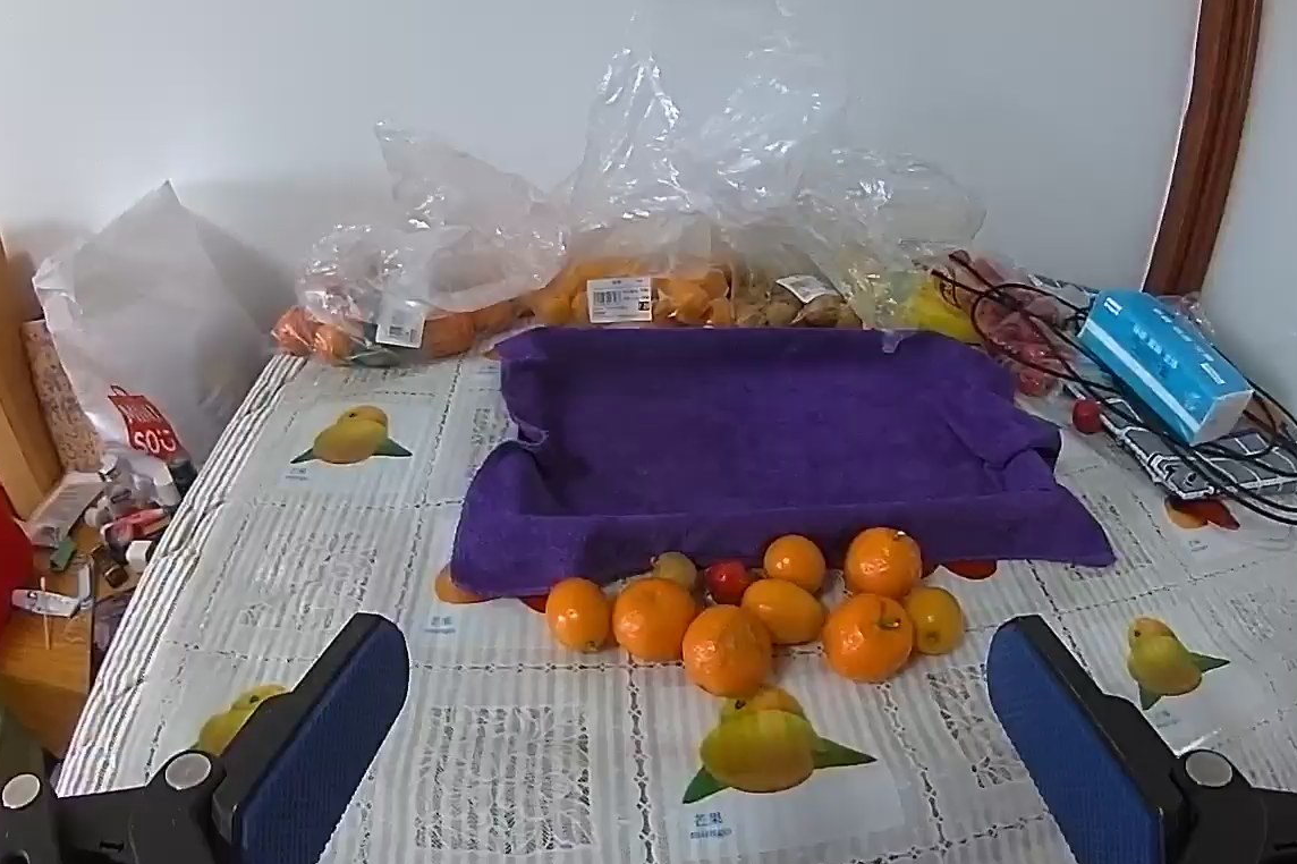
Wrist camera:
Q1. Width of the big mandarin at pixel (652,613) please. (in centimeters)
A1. 3.7 cm

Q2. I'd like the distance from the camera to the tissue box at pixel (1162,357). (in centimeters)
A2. 49.3 cm

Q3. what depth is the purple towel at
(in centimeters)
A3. 46.6 cm

